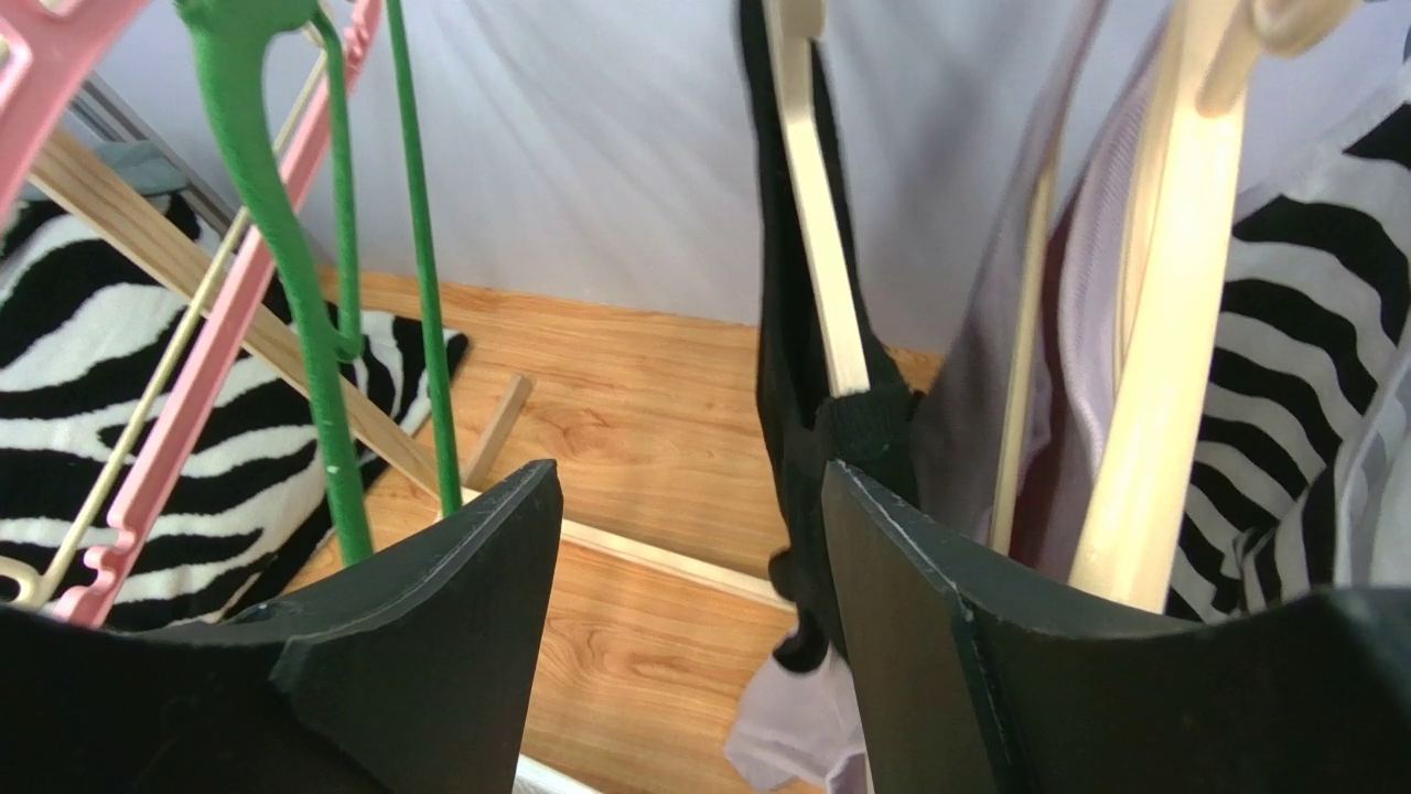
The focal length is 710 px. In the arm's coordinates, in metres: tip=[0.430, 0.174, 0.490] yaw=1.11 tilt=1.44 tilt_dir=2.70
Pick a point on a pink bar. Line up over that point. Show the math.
Pink bar: at (149, 483)
Going straight down, the gripper lands at: (777, 735)
Error right in the picture ≈ -0.215 m
Error up in the picture ≈ 0.045 m
Picture right, in the arm's axes = (cos(yaw), sin(yaw)) = (cos(1.11), sin(1.11)) = (0.445, 0.896)
Picture up, in the arm's axes = (-sin(yaw), cos(yaw)) = (-0.896, 0.445)
Move = error right * picture right + error up * picture up = -0.215 * (0.445, 0.896) + 0.045 * (-0.896, 0.445) = (-0.136, -0.173) m
Target = tip + move = (0.430, 0.174) + (-0.136, -0.173) = (0.294, 0.001) m
Distance to move = sqrt((-0.136)^2 + (-0.173)^2) = 0.220 m
Lined up before moving (within 0.02 m)? 0.220 >= 0.02, so no
